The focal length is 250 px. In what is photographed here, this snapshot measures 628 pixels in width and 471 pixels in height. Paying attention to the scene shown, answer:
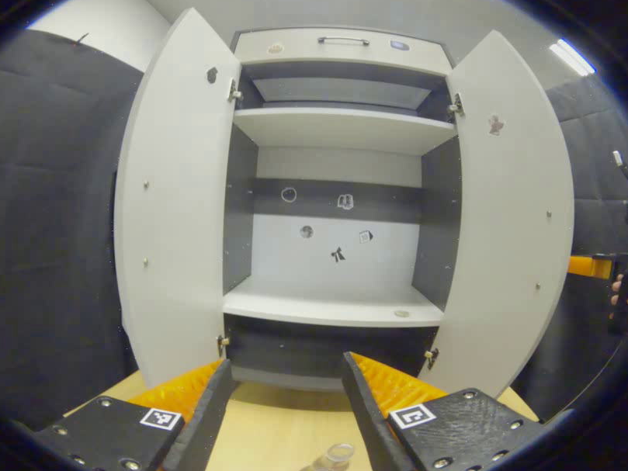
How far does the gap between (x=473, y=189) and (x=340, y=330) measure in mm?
602

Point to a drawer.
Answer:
(341, 49)

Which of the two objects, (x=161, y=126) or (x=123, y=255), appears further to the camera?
(x=161, y=126)

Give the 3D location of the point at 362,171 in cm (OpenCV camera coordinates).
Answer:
(15.0, -22.0, 72.2)

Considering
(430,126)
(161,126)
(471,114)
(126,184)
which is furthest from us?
(430,126)

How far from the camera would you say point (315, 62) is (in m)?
0.445

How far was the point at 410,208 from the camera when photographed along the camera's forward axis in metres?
0.725

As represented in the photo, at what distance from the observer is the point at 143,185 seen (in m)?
0.234

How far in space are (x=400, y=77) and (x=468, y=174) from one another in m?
0.323

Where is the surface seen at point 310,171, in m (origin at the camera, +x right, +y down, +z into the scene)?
(-0.006, -0.222, 0.733)

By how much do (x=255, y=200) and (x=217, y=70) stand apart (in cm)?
47.2

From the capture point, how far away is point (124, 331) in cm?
80.4

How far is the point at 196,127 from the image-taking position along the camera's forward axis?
32.7cm

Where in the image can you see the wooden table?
(264, 448)

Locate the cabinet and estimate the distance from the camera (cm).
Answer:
(341, 185), 73.1 cm

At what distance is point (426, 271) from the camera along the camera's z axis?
646 mm

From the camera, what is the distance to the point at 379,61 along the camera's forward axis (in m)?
0.417

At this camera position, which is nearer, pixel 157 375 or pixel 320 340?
pixel 157 375

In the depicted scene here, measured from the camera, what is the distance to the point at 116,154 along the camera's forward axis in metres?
0.800

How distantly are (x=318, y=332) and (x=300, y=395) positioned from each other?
9.68 inches
